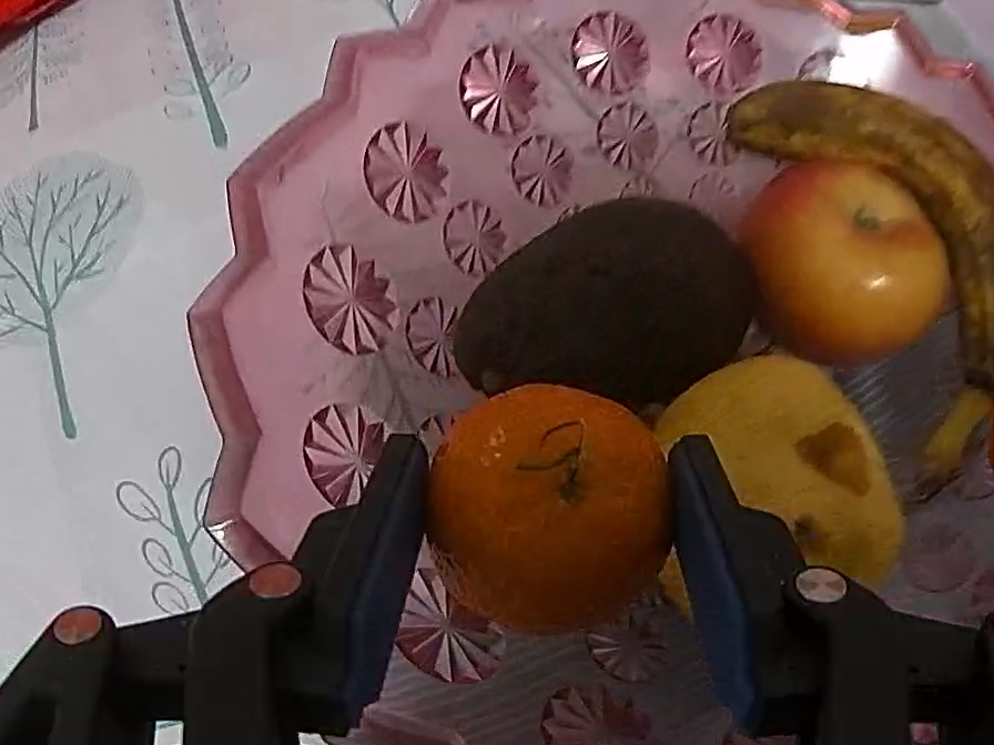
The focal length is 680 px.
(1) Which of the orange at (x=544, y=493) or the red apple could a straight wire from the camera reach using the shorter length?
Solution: the orange
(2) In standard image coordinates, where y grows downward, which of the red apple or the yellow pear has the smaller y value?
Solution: the red apple
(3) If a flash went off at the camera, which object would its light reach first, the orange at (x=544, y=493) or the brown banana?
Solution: the orange
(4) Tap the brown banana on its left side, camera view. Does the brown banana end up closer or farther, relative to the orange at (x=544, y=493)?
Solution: farther
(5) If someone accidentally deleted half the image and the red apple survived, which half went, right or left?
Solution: left
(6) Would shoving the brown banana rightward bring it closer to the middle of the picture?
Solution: no
